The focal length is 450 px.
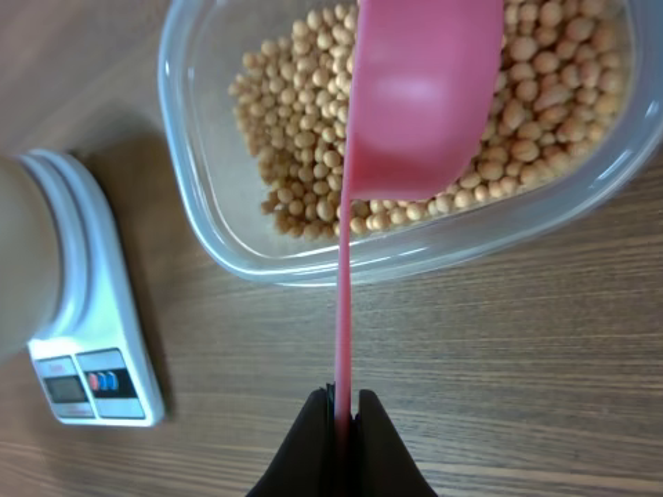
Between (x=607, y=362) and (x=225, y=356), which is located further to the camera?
(x=225, y=356)

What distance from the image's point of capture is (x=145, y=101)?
298mm

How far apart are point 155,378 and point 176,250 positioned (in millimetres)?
102

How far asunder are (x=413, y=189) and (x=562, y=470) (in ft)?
0.469

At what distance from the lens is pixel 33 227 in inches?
11.23

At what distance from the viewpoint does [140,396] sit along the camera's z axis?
316 mm

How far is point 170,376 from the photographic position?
1.053 feet

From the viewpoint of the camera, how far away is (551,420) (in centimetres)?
17.8

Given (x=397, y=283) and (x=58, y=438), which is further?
(x=58, y=438)

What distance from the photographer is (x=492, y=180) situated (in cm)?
14.0

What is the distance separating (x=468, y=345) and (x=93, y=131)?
0.308 m

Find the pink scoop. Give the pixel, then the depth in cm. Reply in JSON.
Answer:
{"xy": [419, 98], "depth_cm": 9.8}

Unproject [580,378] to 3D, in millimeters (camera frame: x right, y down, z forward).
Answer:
(97, 51, 170)

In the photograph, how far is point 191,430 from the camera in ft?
1.035

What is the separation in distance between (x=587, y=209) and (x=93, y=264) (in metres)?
0.309

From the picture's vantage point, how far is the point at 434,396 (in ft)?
0.678

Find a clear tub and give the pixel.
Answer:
[205, 228]

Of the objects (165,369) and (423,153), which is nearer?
(423,153)

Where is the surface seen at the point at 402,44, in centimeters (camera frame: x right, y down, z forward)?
(1.5, -4.3, 9.5)
